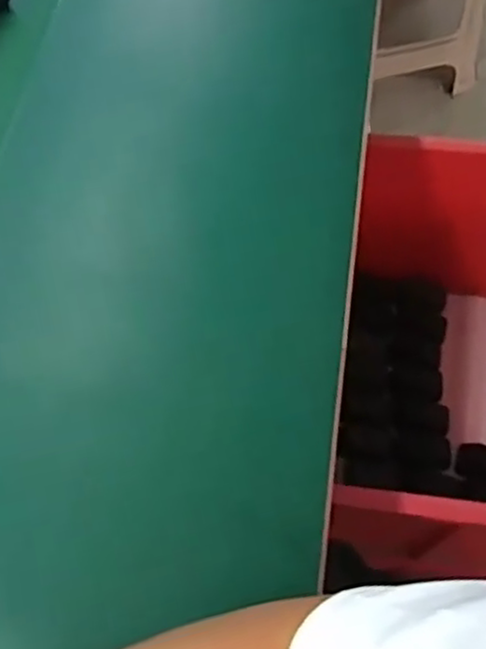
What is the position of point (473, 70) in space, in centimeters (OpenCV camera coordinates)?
(50.2, -55.5, 151.9)

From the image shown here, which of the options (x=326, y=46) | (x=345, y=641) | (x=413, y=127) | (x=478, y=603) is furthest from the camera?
(x=413, y=127)

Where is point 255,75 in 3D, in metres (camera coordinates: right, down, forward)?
(0.011, -0.230, 0.632)

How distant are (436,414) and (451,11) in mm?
1156

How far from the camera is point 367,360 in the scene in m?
0.905

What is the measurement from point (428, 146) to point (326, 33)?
0.629 feet

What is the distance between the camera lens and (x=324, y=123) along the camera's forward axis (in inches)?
23.09

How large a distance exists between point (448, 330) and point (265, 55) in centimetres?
49.2

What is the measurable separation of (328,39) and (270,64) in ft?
0.184

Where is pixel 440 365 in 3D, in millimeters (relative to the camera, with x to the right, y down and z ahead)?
(268, 56, 938)

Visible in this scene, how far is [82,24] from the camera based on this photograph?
2.165 ft

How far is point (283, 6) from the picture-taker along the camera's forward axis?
0.652 m

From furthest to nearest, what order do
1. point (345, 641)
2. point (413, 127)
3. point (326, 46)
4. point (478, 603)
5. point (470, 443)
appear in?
point (413, 127), point (470, 443), point (326, 46), point (345, 641), point (478, 603)

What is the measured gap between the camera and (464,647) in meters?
0.262

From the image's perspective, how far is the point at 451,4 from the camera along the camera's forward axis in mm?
1637

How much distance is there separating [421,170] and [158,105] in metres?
0.316

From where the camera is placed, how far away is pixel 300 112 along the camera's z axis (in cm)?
60.0

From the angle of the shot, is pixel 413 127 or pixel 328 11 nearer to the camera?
pixel 328 11

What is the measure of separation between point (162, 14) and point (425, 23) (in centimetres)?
124.7

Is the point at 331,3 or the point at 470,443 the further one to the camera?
the point at 470,443

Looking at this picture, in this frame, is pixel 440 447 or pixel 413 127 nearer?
pixel 440 447

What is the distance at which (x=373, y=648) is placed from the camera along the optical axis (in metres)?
0.287

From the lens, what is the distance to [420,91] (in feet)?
5.039
